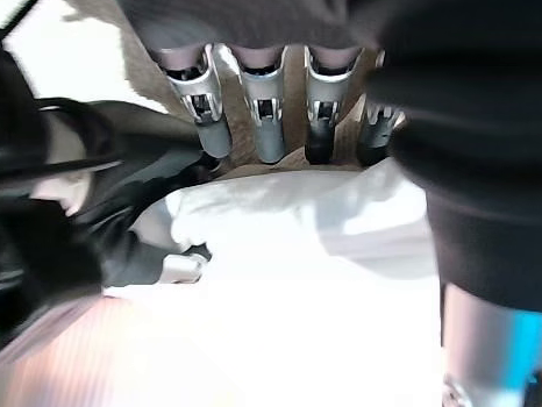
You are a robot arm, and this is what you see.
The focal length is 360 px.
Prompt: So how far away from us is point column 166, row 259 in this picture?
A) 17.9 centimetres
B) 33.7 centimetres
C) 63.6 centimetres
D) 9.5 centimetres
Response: A) 17.9 centimetres

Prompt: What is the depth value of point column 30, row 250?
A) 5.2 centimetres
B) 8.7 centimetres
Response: B) 8.7 centimetres

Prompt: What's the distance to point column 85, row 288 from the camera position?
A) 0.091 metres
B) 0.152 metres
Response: A) 0.091 metres

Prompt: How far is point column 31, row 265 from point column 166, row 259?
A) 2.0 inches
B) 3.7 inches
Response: B) 3.7 inches

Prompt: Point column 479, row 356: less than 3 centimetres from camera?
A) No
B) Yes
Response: A) No

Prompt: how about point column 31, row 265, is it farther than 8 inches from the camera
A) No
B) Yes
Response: A) No

